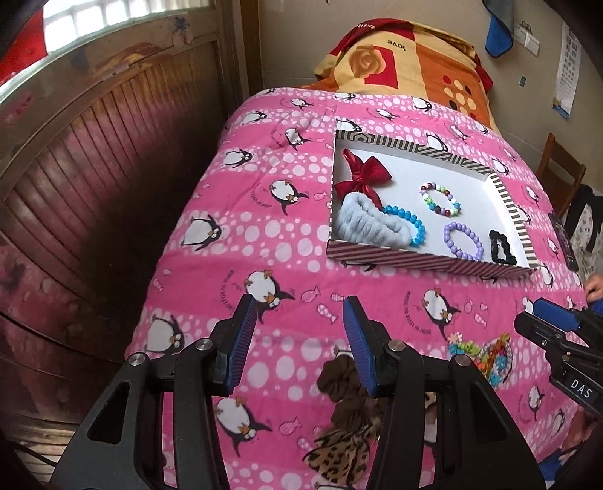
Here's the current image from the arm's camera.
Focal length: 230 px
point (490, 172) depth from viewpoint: 0.321 m.
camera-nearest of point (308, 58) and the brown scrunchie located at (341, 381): The brown scrunchie located at (341, 381).
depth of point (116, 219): 0.277 m.
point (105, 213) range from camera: 0.253 m.
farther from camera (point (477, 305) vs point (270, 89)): Point (270, 89).
